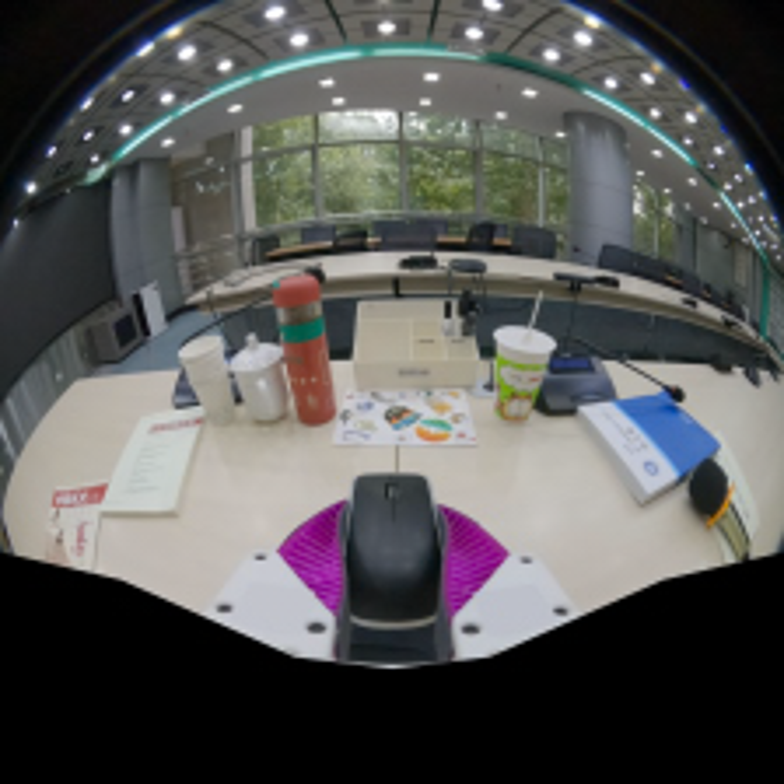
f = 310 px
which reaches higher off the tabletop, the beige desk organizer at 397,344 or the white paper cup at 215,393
beige desk organizer
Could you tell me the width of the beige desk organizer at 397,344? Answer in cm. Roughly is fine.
22
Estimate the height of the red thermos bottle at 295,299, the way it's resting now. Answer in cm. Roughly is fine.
22
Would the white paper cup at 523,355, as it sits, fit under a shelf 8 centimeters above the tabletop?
no
